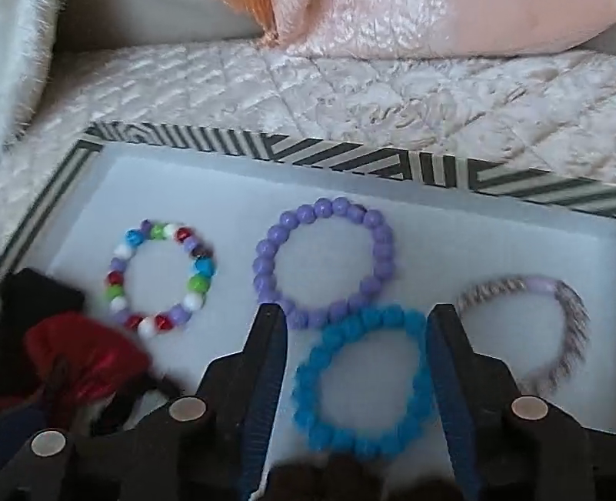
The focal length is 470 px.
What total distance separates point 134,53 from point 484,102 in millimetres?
370

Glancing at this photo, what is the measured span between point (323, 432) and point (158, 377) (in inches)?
3.29

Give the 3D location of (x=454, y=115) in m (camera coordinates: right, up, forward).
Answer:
(0.082, 0.074, 0.248)

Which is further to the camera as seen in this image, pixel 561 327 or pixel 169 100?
pixel 169 100

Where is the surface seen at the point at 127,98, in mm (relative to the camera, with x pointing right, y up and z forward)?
(-160, 128, 379)

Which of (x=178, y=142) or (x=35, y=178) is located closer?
(x=178, y=142)

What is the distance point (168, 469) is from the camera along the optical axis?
0.069 metres

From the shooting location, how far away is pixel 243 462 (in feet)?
0.251

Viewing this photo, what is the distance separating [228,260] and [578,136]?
0.631 feet

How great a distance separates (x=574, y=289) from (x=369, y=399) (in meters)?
0.094

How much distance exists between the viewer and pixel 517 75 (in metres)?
0.252

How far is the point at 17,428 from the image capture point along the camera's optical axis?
6.40 inches

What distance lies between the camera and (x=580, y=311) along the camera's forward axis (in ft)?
0.544

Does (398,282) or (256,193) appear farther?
(256,193)

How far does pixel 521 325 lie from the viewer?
0.174 metres

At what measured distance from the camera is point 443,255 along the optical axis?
0.202 meters

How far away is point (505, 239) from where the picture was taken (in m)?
0.195
